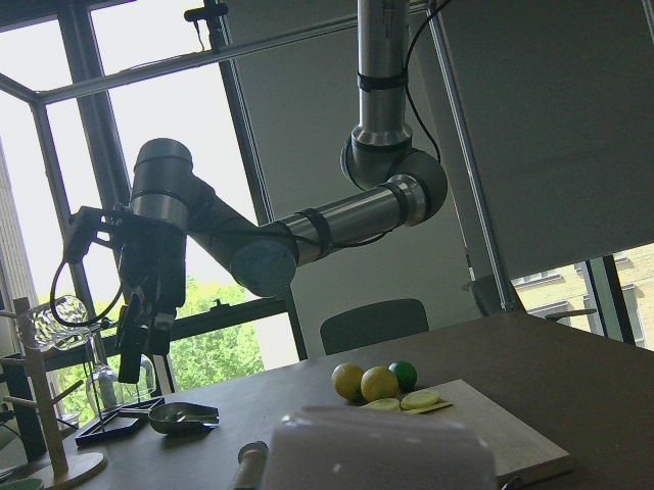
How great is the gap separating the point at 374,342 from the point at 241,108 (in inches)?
66.28

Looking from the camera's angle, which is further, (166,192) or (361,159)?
(361,159)

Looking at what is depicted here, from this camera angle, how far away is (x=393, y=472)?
10.1 cm

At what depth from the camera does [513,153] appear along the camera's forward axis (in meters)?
2.562

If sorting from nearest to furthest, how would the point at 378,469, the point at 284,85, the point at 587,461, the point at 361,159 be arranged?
the point at 378,469
the point at 587,461
the point at 361,159
the point at 284,85

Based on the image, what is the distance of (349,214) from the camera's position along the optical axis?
0.757 m

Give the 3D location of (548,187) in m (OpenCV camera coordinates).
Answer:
(1.187, -0.326, 2.555)

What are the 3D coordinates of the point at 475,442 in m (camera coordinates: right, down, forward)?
(0.033, 0.043, 0.106)

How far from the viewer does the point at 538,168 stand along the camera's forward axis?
8.391 feet

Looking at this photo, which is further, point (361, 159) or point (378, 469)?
point (361, 159)

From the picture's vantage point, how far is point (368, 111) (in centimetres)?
86.7

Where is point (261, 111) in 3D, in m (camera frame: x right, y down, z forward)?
(-0.352, -0.723, 2.522)

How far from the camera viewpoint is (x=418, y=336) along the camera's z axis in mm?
1302

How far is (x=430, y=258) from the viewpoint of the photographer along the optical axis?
8.341ft

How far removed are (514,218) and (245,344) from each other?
169.7cm

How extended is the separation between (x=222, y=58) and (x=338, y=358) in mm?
911

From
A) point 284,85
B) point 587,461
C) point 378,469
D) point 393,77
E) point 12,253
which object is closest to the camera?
point 378,469

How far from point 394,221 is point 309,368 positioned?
59.4cm

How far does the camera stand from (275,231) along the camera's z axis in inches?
27.26

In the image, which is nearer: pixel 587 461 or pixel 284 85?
pixel 587 461

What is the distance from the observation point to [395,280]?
254.2 cm

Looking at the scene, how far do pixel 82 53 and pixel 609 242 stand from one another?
10.635 ft

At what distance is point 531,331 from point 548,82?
198.0 cm
